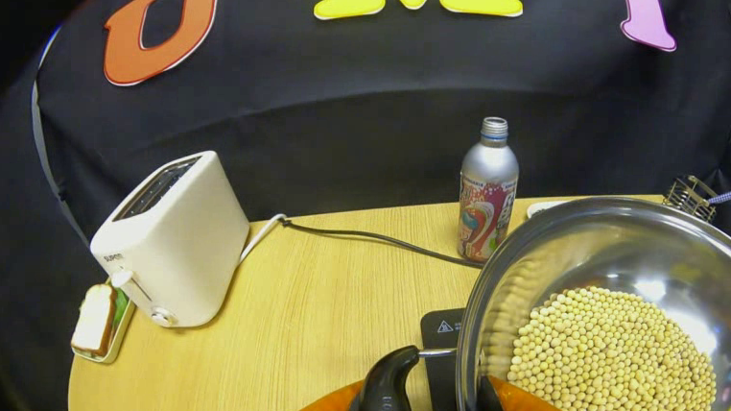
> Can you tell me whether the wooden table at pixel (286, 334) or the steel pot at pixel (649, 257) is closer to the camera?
steel pot
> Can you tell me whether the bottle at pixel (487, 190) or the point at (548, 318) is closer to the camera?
point at (548, 318)
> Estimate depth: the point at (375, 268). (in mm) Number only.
351
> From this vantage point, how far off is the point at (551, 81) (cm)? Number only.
44.0
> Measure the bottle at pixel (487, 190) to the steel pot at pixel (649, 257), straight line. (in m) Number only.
0.159
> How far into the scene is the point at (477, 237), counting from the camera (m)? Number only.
0.306
